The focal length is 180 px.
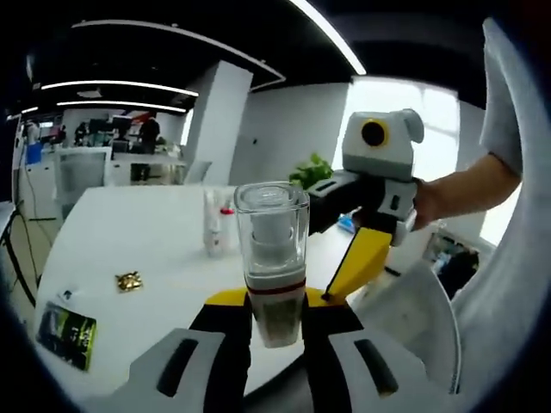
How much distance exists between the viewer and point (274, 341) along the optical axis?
9.1cm

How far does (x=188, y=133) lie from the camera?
9.113 ft

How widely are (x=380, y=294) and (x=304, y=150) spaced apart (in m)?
2.744

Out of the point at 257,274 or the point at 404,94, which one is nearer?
the point at 257,274

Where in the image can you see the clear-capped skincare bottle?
[272,262]

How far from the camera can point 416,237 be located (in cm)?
169.4

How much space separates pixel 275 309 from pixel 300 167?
1.220 metres

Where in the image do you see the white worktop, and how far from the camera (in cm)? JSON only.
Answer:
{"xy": [129, 241], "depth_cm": 39.9}

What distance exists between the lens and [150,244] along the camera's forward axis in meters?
0.425

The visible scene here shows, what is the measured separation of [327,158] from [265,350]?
2698 millimetres

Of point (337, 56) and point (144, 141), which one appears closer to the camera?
point (337, 56)

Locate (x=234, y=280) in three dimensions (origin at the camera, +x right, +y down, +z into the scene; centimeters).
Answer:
(-10.5, 17.8, 40.3)

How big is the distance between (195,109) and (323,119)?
7.251 ft

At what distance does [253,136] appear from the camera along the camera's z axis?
361.7 centimetres

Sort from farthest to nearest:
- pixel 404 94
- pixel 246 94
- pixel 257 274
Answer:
pixel 246 94, pixel 404 94, pixel 257 274

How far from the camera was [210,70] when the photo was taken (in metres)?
2.397

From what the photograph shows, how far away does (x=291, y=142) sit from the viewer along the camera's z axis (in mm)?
3031

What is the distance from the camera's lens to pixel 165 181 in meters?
3.669

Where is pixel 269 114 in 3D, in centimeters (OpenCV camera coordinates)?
(-19.4, -185.4, 334.2)
